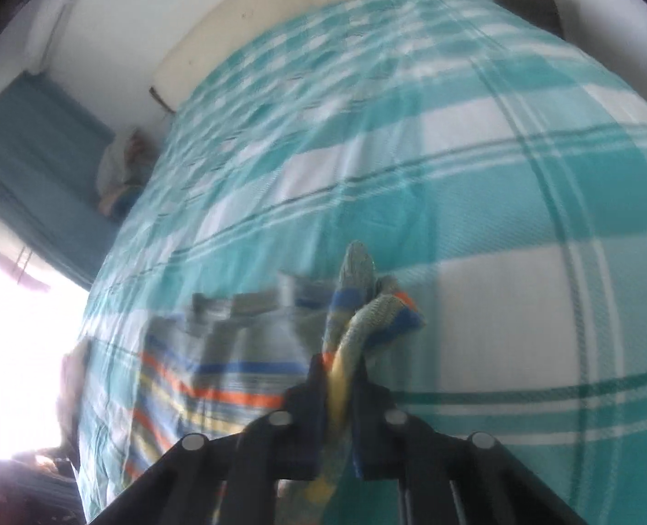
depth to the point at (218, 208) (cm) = 38.6
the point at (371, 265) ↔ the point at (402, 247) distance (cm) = 2.5
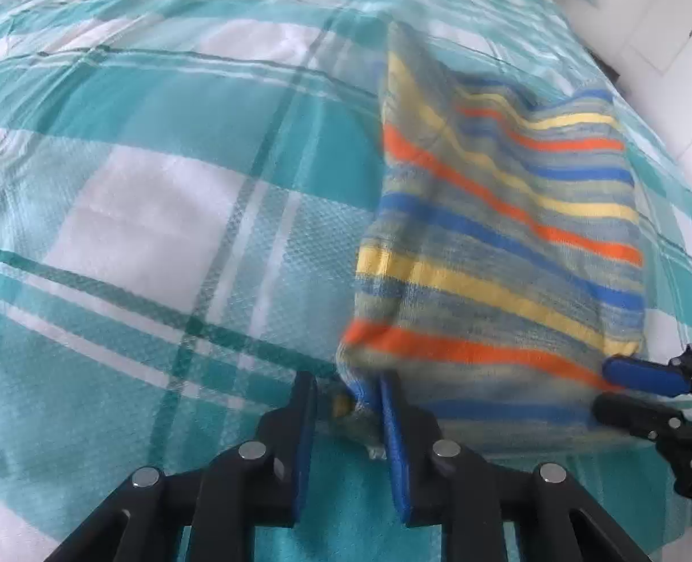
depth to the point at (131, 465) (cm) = 8.2
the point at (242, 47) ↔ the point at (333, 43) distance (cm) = 6.8
